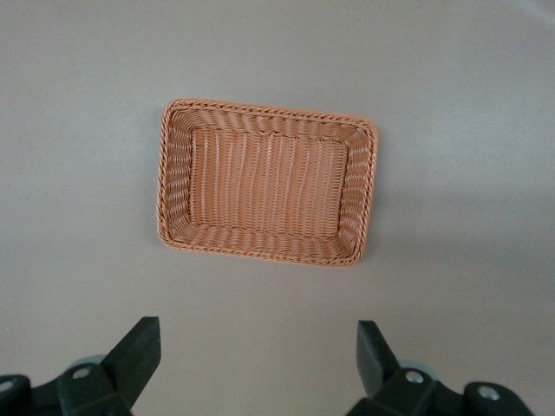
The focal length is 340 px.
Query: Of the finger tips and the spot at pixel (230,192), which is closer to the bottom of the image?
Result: the finger tips
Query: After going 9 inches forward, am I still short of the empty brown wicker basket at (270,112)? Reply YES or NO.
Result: YES
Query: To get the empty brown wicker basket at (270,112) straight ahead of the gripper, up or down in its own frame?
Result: up
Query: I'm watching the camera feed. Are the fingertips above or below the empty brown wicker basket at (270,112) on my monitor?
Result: below
